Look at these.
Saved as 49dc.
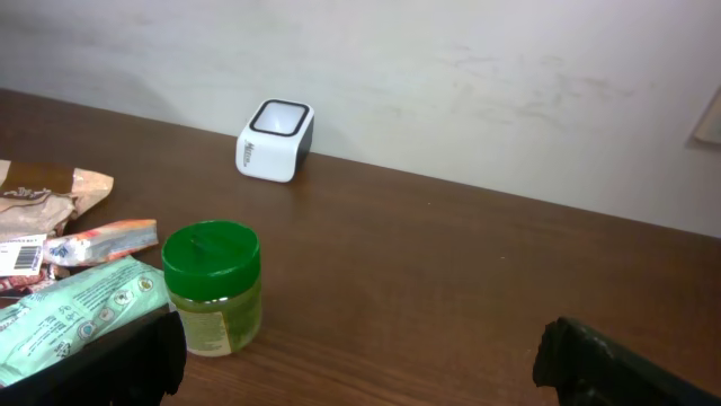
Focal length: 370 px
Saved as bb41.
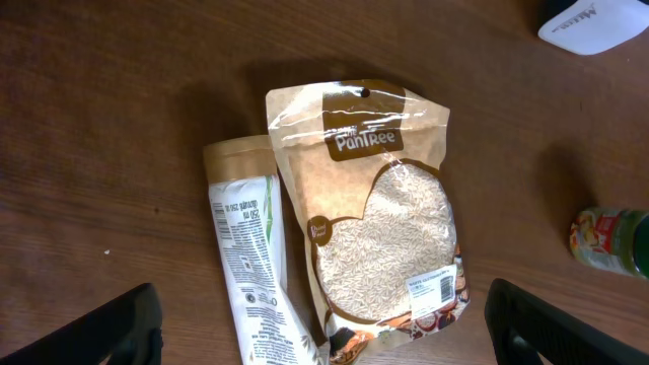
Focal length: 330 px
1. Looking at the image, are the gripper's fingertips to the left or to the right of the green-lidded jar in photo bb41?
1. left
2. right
1. left
